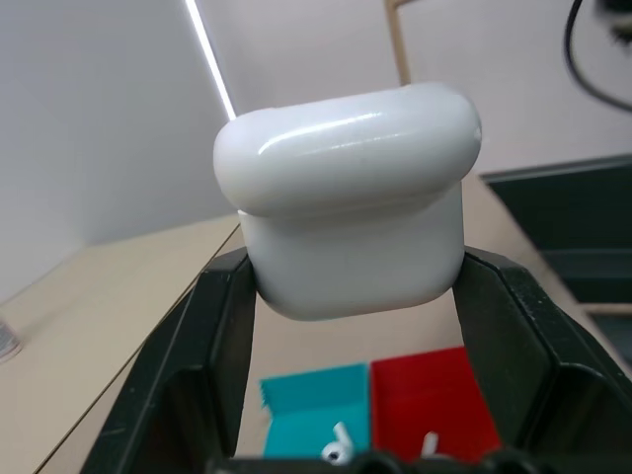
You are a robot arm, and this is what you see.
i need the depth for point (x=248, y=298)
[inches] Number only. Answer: 3.5
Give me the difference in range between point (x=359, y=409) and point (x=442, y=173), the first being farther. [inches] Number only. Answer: 6.6
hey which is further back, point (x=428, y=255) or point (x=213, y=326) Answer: point (x=428, y=255)
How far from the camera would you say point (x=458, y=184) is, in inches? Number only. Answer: 3.1
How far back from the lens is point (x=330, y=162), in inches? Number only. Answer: 2.7
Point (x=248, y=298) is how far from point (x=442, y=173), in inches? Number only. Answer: 1.9
